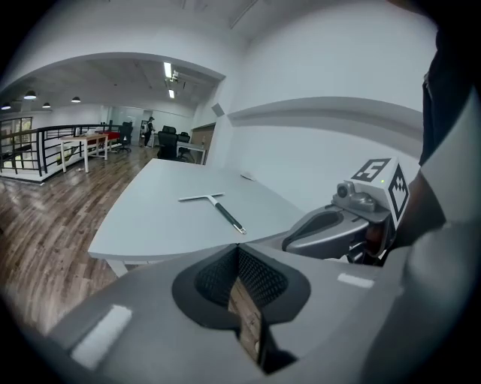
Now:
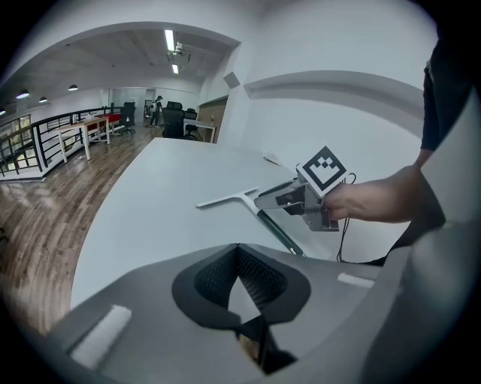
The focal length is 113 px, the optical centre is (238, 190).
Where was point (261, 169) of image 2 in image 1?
[234, 183]
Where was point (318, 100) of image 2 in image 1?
[281, 126]
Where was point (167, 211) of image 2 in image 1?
[161, 202]
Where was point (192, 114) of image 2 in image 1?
[185, 137]
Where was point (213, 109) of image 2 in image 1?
[203, 133]
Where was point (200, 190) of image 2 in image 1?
[183, 193]
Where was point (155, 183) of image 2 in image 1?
[155, 188]
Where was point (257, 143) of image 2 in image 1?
[238, 164]
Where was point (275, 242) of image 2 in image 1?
[224, 221]
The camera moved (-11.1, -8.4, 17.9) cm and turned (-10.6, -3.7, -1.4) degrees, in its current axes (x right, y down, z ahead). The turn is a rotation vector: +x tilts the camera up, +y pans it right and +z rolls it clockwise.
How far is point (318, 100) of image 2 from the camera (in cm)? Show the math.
In image 1: (281, 126)
Lens distortion: too large to triangulate
Estimated depth ≈ 57.9 cm
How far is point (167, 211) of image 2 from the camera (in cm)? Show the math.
In image 1: (161, 202)
Lens distortion: too large to triangulate
Estimated depth ≈ 23.6 cm
